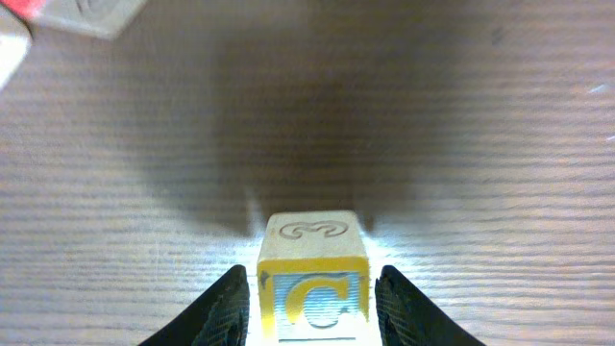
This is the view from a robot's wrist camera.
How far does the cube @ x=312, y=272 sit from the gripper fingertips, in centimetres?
1.8

